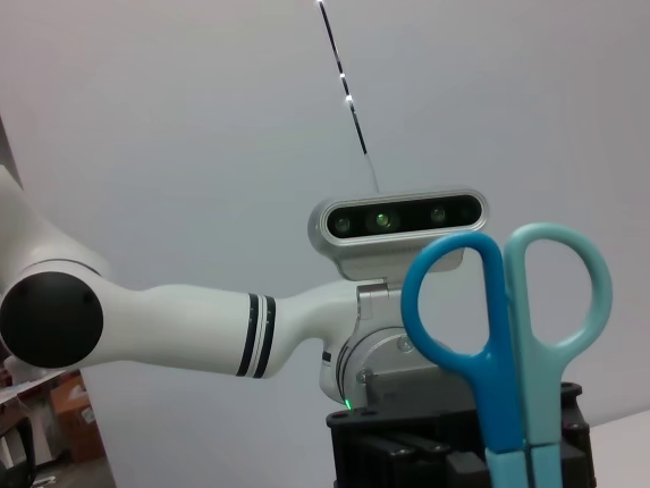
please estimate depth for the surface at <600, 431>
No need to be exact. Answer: 31 inches.
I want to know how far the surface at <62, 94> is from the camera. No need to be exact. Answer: 32 inches.
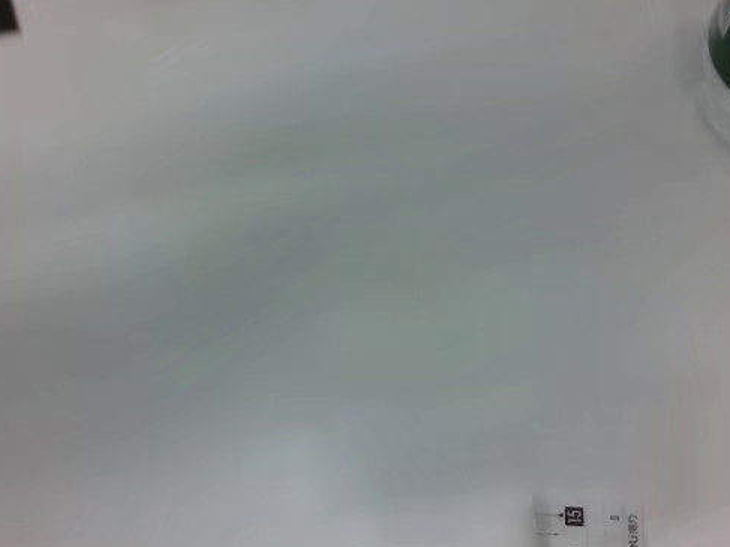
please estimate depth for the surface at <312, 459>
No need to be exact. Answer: 11 inches.
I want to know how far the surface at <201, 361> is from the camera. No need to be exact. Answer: 11 inches.
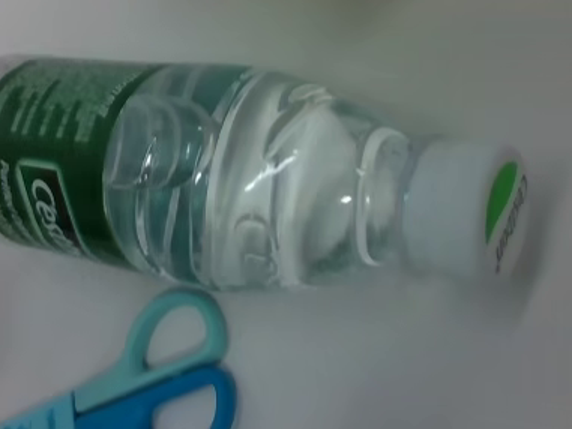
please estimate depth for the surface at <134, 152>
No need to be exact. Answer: 9 inches.
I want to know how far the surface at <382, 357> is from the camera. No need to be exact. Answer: 9 inches.
